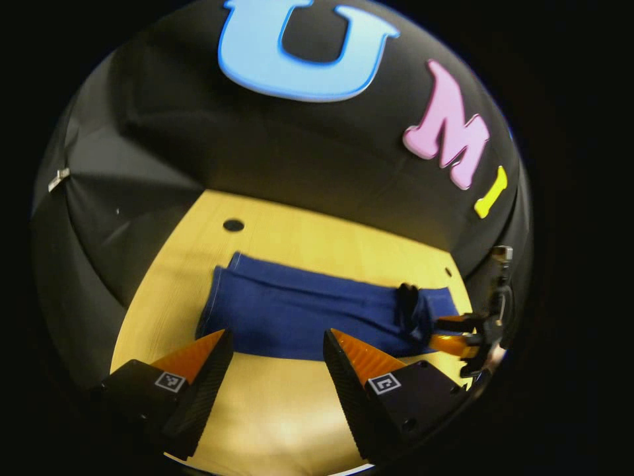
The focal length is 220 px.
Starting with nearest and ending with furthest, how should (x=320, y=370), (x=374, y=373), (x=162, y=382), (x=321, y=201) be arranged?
(x=162, y=382) < (x=374, y=373) < (x=320, y=370) < (x=321, y=201)

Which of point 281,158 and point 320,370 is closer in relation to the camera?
point 320,370

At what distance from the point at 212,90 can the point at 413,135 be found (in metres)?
0.42

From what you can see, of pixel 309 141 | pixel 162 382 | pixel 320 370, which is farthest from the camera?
pixel 309 141

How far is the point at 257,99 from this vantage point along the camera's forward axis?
304 mm

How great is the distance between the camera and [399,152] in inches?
16.19

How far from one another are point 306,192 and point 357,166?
0.476 feet

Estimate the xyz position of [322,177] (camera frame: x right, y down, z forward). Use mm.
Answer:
(17, -159, 474)

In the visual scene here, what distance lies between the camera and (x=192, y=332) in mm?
258

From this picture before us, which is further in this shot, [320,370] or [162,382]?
[320,370]

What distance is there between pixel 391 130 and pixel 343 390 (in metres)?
0.46

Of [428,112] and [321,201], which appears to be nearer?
[428,112]

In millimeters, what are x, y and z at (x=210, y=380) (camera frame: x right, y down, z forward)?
(-50, 84, 74)

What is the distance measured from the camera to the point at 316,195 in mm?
521

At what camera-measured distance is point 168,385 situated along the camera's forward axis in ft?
0.16

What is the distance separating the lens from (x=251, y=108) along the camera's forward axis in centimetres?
32.0

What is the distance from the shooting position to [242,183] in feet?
1.58

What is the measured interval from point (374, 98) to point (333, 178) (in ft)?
0.77

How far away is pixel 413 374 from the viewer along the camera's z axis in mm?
73

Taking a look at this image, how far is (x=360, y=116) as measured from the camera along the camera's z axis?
340 mm

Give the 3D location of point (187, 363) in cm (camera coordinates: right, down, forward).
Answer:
(-6.5, 7.7, 7.7)

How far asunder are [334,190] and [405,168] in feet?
0.61

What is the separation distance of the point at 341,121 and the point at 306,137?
0.08 metres
